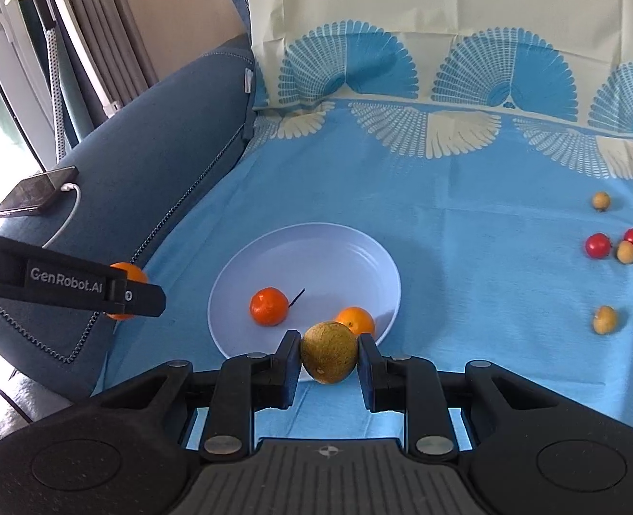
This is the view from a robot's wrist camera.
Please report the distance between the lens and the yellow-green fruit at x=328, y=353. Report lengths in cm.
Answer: 12.2 centimetres
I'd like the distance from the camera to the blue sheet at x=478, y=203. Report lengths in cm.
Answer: 42.0 centimetres
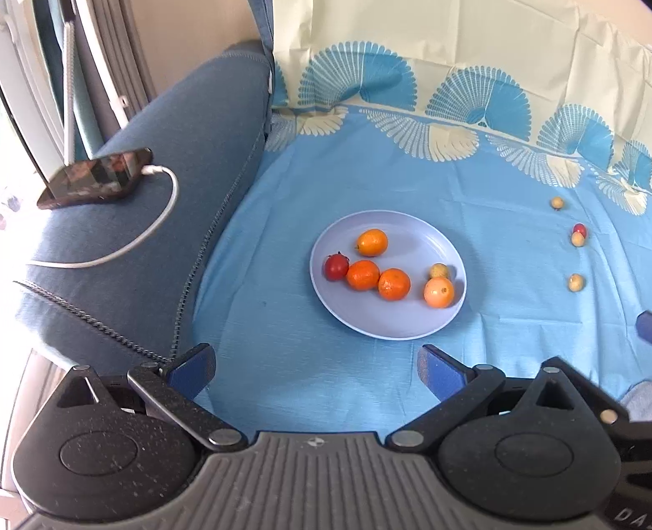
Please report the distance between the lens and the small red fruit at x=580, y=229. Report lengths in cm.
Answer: 42.7 centimetres
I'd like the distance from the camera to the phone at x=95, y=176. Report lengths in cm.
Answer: 26.0 centimetres
